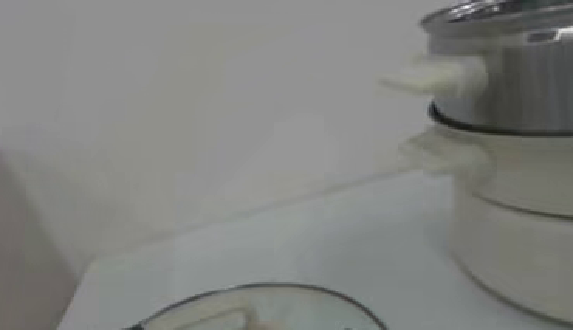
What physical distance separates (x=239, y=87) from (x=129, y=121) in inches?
6.00

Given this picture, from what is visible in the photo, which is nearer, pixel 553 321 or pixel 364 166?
pixel 553 321

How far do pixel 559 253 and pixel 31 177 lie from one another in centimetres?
61.5

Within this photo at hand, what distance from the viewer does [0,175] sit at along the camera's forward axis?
2.160 feet

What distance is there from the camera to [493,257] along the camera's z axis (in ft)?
1.34

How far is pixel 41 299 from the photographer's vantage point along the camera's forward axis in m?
0.71

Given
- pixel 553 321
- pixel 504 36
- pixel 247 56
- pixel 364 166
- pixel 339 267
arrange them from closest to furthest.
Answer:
1. pixel 504 36
2. pixel 553 321
3. pixel 339 267
4. pixel 247 56
5. pixel 364 166

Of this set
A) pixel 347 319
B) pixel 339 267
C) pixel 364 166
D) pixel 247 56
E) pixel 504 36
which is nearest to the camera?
pixel 504 36

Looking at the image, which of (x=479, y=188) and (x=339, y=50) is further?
(x=339, y=50)

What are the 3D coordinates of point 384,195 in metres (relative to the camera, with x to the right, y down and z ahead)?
(0.124, 0.041, 0.673)

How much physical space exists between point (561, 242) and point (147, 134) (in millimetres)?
495

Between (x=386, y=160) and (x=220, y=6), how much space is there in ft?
0.99

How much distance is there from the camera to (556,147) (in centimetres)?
33.1

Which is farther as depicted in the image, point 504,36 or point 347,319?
point 347,319

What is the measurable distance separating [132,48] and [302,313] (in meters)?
0.40

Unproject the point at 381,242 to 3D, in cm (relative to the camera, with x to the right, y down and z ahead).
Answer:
(10.1, 8.4, 56.1)

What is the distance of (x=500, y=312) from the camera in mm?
413

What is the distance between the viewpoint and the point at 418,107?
715mm

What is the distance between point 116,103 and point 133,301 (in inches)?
10.33

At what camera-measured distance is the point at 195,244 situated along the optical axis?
0.66m

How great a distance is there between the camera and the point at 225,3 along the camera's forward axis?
646 mm

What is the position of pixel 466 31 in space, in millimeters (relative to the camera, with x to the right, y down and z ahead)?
(116, -86, 358)

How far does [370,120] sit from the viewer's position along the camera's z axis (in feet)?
2.33
